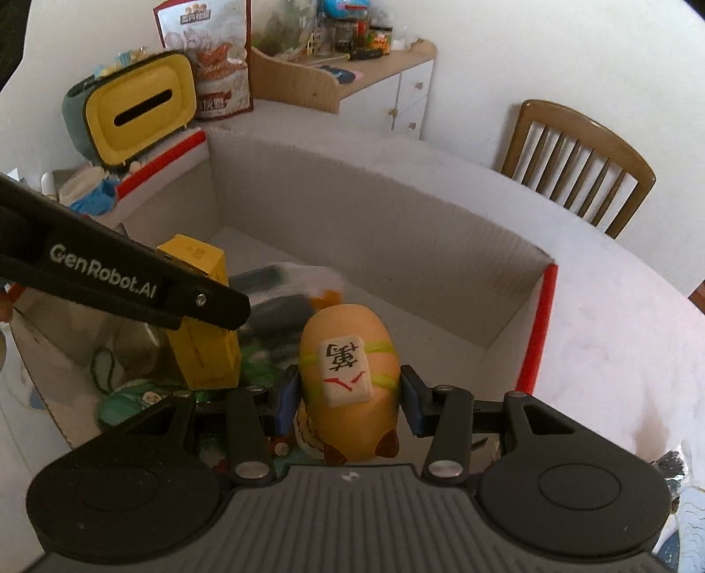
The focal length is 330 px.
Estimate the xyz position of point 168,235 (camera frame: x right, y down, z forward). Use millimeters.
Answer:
(-153, -51, 248)

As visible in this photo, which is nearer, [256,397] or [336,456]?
[256,397]

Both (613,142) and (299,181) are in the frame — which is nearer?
(299,181)

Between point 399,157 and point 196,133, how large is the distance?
26.9cm

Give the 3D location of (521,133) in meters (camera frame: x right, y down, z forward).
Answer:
(0.478, -0.445, 0.744)

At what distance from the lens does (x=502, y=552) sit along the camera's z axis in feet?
0.11

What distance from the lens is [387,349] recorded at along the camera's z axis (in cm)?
12.8

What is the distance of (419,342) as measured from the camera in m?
0.25

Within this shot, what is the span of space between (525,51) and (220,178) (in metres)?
0.95

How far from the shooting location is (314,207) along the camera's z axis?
0.781 feet

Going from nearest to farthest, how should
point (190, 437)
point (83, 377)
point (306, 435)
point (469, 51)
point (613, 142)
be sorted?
point (190, 437), point (306, 435), point (83, 377), point (613, 142), point (469, 51)

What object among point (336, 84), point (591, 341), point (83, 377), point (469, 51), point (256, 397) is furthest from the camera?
point (469, 51)

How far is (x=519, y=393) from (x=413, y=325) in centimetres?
16.9

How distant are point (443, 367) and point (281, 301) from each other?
0.416 feet

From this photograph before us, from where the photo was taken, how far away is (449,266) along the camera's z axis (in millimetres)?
207

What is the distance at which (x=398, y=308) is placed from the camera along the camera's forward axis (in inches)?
10.34

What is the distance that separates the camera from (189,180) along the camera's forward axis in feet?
0.79

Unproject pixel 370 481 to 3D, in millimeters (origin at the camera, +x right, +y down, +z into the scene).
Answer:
(4, 34, 54)

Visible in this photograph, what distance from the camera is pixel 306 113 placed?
0.48 meters

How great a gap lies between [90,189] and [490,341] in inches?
18.52

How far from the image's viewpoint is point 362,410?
0.11 m

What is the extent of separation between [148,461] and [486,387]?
0.18 m
